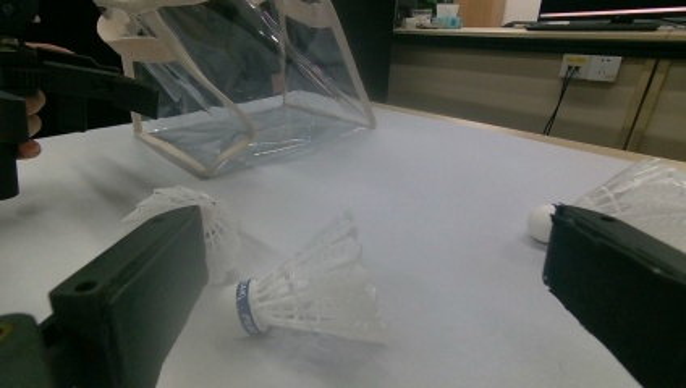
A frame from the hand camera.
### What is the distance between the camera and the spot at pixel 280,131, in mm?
Its depth is about 472 mm.

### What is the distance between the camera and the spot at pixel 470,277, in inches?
That's 8 in.

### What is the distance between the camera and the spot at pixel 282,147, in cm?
It's roughly 41 cm from the lens.

